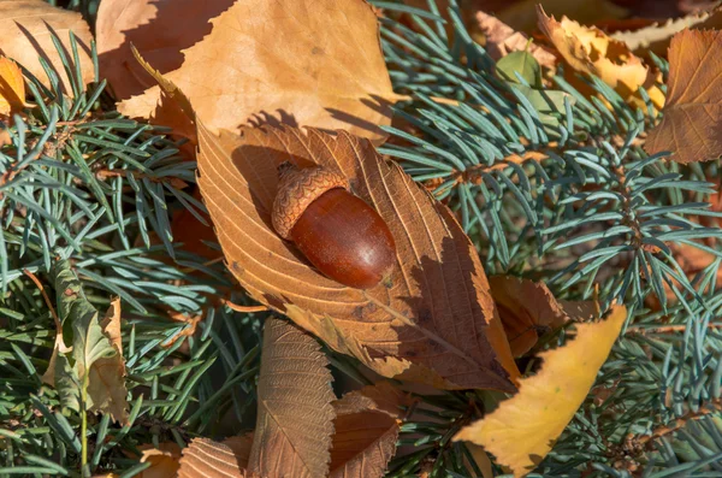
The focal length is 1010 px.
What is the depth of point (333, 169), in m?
0.197
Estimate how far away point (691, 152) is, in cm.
19.1
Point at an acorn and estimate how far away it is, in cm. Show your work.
Pixel: (332, 226)
Edges: (278, 172), (386, 278)
Size in the image = sqrt((386 - 278)^2 + (278 - 172)^2) = 151 px
Real size: about 2.9 cm
Distance = focal length * real size / size in the image = 1010 * 2.9 / 151 = 19.4 cm
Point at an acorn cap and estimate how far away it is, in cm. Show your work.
Pixel: (300, 193)
Edges: (272, 220), (326, 169)
Size in the image = sqrt((326 - 272)^2 + (220 - 169)^2) = 74 px
Real size: about 1.4 cm
Distance = focal length * real size / size in the image = 1010 * 1.4 / 74 = 19.1 cm
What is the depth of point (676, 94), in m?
0.198
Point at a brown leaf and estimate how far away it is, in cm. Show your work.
Pixel: (355, 319)
Edges: (199, 141), (516, 375)
Size in the image = sqrt((516 - 199)^2 + (375 - 141)^2) = 394 px
Real size: about 7.5 cm
Distance = focal length * real size / size in the image = 1010 * 7.5 / 394 = 19.2 cm
